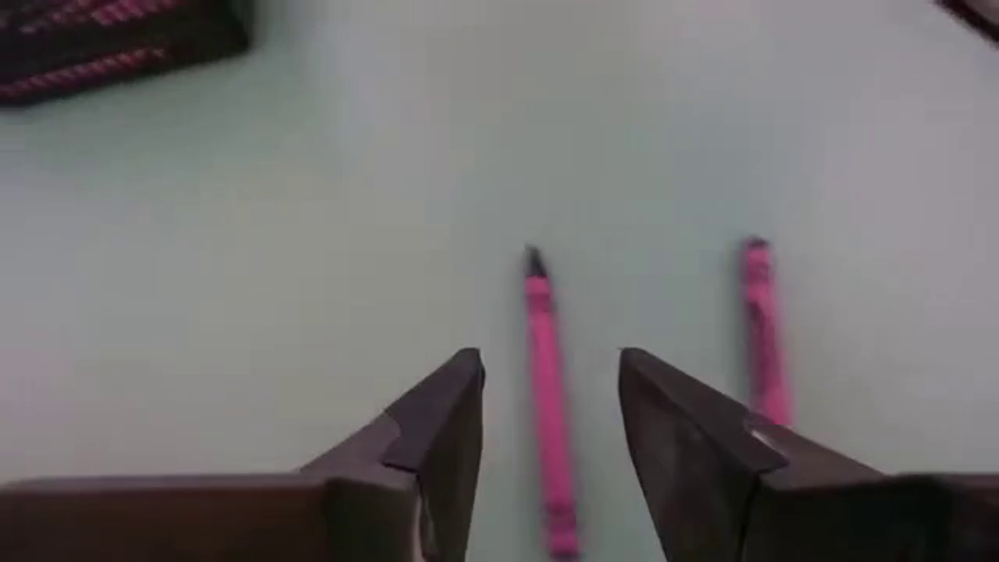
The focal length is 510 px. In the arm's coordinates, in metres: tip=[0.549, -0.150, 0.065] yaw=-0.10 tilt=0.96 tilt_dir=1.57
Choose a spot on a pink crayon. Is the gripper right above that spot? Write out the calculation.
Pink crayon: at (553, 431)
Spot straight below the gripper: (560, 431)
Error right in the image ≈ -0.002 m
Error up in the image ≈ 0.001 m
Image right, in the arm's axes = (cos(yaw), sin(yaw)) = (cos(-0.10), sin(-0.10)) = (0.995, -0.100)
Image up, in the arm's axes = (-sin(yaw), cos(yaw)) = (0.100, 0.995)
Move = error right · image right + error up · image up = -0.002 · (0.995, -0.100) + 0.001 · (0.100, 0.995) = (-0.002, 0.001) m
Goal = tip + move = (0.549, -0.150) + (-0.002, 0.001) = (0.547, -0.149) m
Length of the move = √((-0.002)² + 0.001²) = 0.002 m
Lined up (within 0.02 m)? 0.002 < 0.02, so yes
